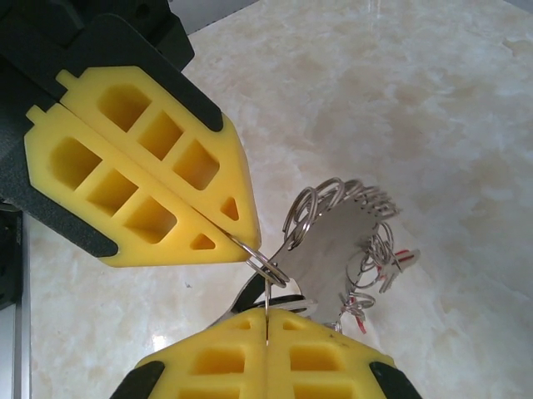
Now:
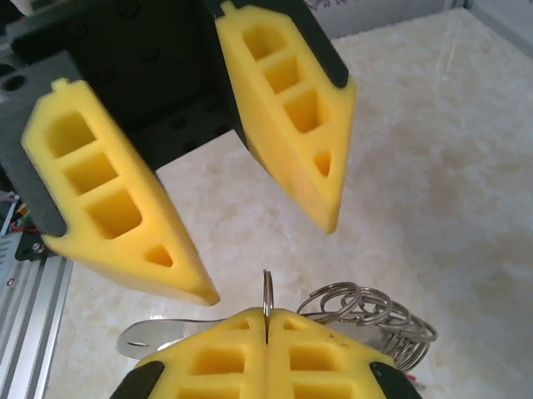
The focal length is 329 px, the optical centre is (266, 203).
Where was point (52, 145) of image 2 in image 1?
moved
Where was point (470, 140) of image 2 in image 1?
[421, 74]
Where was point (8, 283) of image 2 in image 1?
out of view
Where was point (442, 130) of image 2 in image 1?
[390, 69]
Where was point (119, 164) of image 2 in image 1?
moved
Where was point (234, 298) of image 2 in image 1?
[219, 299]
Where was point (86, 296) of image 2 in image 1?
[54, 342]
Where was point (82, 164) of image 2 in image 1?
moved
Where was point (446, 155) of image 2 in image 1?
[401, 93]
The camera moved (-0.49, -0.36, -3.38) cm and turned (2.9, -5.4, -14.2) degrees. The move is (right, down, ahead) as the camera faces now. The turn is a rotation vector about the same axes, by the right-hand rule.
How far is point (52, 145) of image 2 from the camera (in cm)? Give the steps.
Match in image 1: it moved, so can't triangulate
Depth ≈ 8.0 cm
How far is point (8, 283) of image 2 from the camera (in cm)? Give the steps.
Match in image 1: out of view, so can't triangulate
Depth ≈ 40.7 cm
